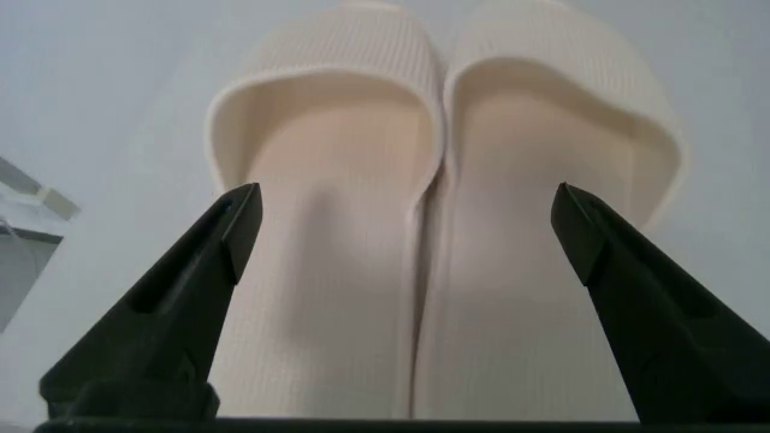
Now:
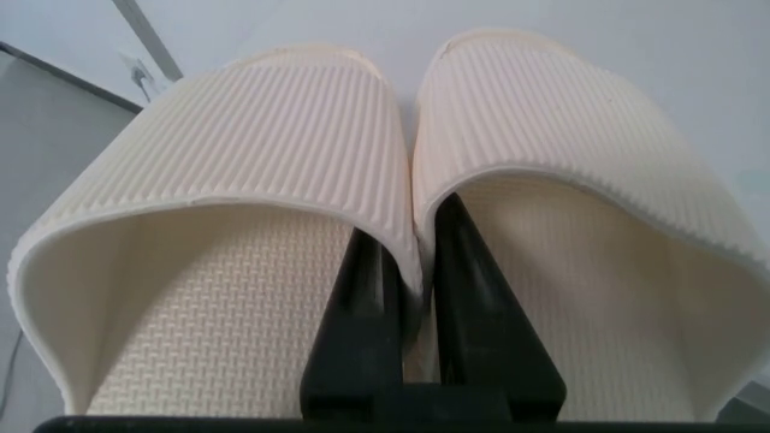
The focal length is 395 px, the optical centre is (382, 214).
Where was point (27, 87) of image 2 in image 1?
out of view
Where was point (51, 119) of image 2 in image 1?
out of view
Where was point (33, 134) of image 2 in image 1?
out of view
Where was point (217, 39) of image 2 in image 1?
[64, 147]
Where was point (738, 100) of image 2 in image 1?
[740, 154]
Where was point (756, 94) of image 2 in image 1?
[754, 141]
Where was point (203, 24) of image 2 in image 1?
[40, 134]
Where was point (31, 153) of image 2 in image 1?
out of view
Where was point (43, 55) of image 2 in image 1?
out of view
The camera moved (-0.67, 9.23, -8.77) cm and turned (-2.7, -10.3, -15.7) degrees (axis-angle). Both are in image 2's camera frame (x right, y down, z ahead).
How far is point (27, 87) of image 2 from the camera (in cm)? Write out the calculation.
Match in image 1: out of view, so can't triangulate
Depth by eye ≈ 146.0 cm
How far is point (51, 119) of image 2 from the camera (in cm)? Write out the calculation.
Match in image 1: out of view, so can't triangulate
Depth by eye ≈ 139.4 cm
